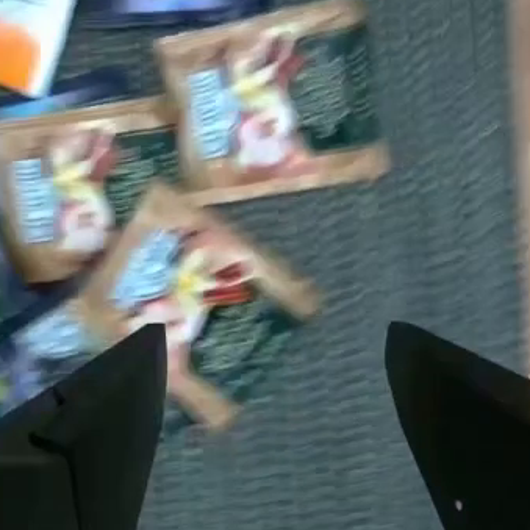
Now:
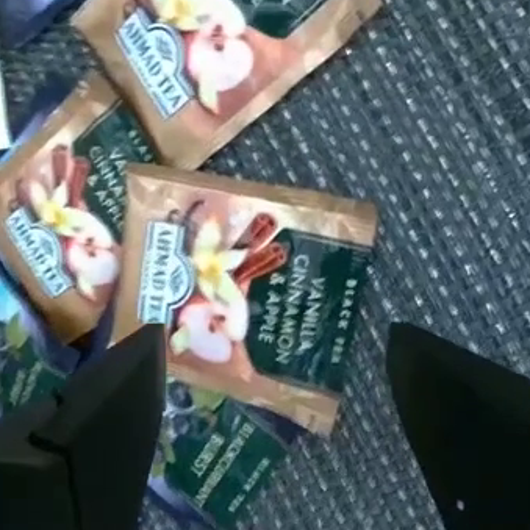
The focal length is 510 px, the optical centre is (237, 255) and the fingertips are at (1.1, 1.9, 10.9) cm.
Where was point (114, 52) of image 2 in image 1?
[181, 87]
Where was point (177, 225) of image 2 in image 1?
[174, 241]
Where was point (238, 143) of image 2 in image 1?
[245, 204]
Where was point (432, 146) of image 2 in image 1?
[372, 271]
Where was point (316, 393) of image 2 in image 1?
[225, 399]
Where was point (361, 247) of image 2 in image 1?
[299, 314]
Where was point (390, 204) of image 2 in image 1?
[330, 294]
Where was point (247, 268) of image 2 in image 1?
[215, 294]
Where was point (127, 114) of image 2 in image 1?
[171, 140]
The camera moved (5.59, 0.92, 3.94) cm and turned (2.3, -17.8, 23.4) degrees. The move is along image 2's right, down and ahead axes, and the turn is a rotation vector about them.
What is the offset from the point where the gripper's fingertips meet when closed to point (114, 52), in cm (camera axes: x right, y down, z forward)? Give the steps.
Same point in image 1: (181, 87)
Lens distortion: small
Without the rotation = (181, 87) rotated by (-2.3, 17.8, -23.4) degrees = (279, 113)
Disparity in x = 279 - 114 = 165 px
Pixels from centre = 279 - 237 = 42 px
Depth = (focal length * move right - pixels from centre * move ahead) / disparity = (510 * 5.59 - 42 * 3.94) / 165 = (2850.9 - 165.48) / 165 = 2685.42 / 165 = 16.3 cm
Right of the camera = (x - centre x) * depth / focal length = (114 - 237) * 16.3 / 510 = -3.9 cm
Down from the camera = (y - centre y) * depth / focal length = (52 - 255) * 16.3 / 510 = -6.5 cm
From the fingertips = (right, down, depth) - fingertips = (-3.9, -6.5, 16.3) - (1.1, 1.9, 10.9) = (-5.0, -8.4, 5.4) cm
Between the fingers? no
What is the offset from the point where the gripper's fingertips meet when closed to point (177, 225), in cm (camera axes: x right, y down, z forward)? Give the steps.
Same point in image 1: (174, 241)
Lens distortion: small
Without the rotation = (174, 241) rotated by (-2.3, 17.8, -23.4) degrees = (333, 255)
Disparity in x = 333 - 177 = 156 px
Pixels from centre = 333 - 237 = 96 px
Depth = (focal length * move right - pixels from centre * move ahead) / disparity = (510 * 5.59 - 96 * 3.94) / 156 = (2850.9 - 378.24) / 156 = 2472.66 / 156 = 15.9 cm
Right of the camera = (x - centre x) * depth / focal length = (177 - 237) * 15.9 / 510 = -1.9 cm
Down from the camera = (y - centre y) * depth / focal length = (225 - 255) * 15.9 / 510 = -0.9 cm
From the fingertips = (right, down, depth) - fingertips = (-1.9, -0.9, 15.9) - (1.1, 1.9, 10.9) = (-3.0, -2.8, 5.0) cm
Between the fingers? no
